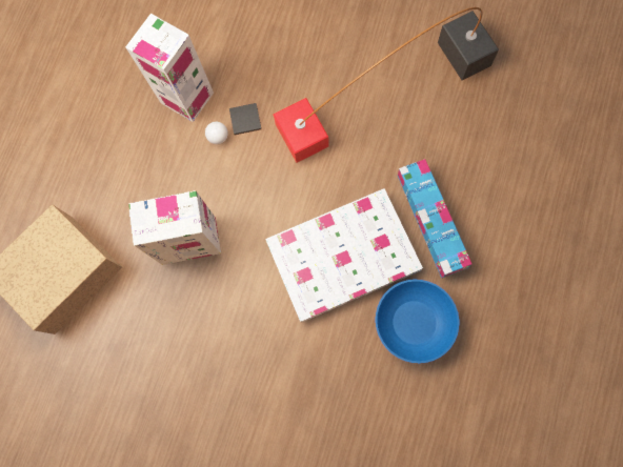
Depth of the ball at 216,133 from the viewer in inches? Answer: About 42.6 in from the camera.
If I'm looking through this camera, how far away is the box at 171,66 in inches? Answer: The box at 171,66 sits about 37.5 in away.
Distance of the spot at pixel 385,281 from the lens in inches? Answer: Roughly 40.3 in from the viewpoint.
Checking: how far is the ball at 216,133 from the spot at pixel 180,40 in inches? Answer: 7.1 in
